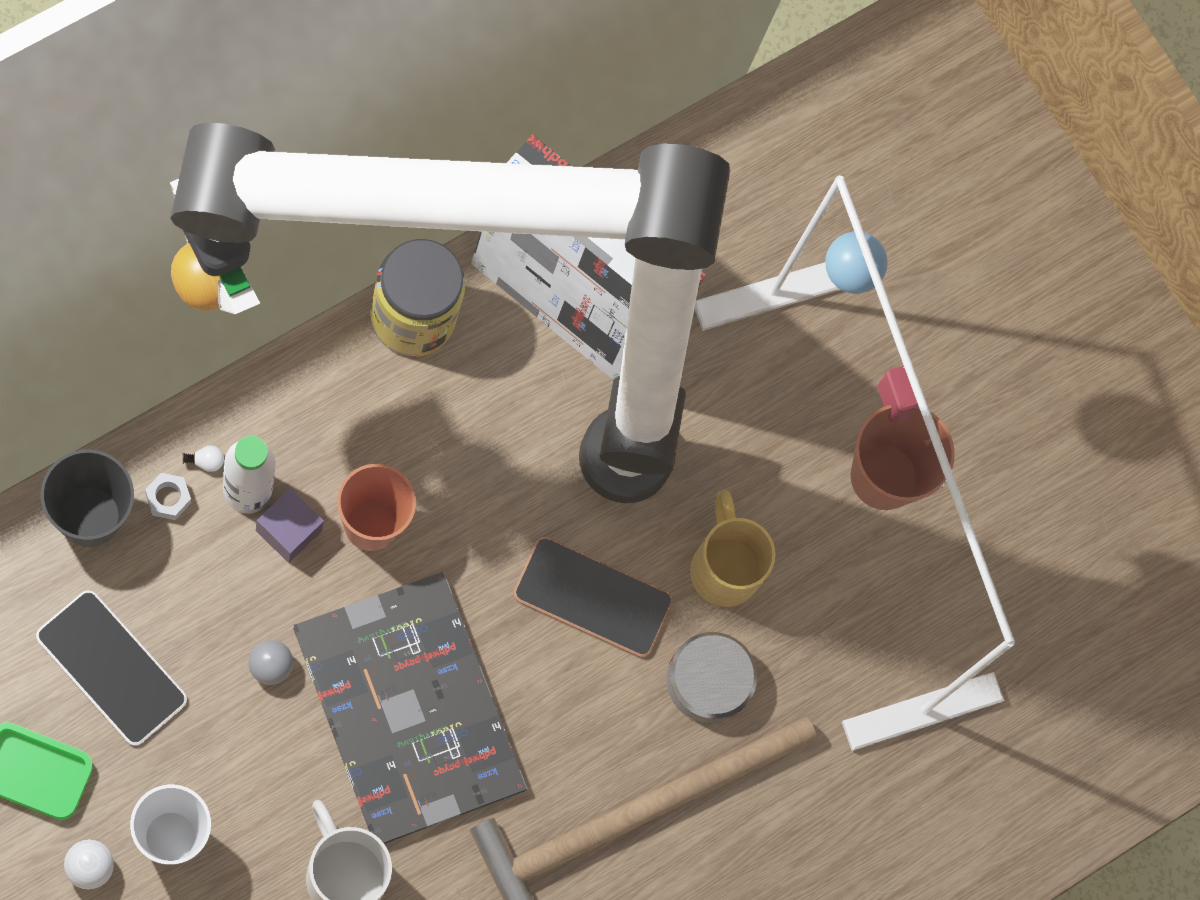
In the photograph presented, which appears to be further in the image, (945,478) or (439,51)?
(439,51)

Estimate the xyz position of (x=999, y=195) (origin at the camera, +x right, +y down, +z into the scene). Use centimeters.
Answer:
(40.9, -26.0, 342.5)

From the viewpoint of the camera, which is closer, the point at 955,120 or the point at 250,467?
the point at 250,467

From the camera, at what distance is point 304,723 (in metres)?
3.203

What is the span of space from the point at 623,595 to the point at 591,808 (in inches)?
8.28

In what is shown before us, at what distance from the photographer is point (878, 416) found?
301.8cm

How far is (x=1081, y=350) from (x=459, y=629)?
701mm

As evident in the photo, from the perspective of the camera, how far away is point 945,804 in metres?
3.261

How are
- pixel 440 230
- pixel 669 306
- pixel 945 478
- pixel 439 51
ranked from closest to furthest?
pixel 669 306 → pixel 945 478 → pixel 439 51 → pixel 440 230

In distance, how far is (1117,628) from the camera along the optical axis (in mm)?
3327

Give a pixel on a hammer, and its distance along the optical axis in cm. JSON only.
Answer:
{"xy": [629, 813], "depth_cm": 319.5}

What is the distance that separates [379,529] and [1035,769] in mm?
683

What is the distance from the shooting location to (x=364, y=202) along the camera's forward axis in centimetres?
265.2

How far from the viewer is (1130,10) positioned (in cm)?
320.9

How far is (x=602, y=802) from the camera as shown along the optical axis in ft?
10.565

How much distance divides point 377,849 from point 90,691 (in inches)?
12.34

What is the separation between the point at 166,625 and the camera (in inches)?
126.39

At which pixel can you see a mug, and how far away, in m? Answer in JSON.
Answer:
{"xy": [346, 862], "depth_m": 3.172}

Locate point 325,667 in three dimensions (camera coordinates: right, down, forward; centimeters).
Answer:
(-26.3, 20.8, 320.4)
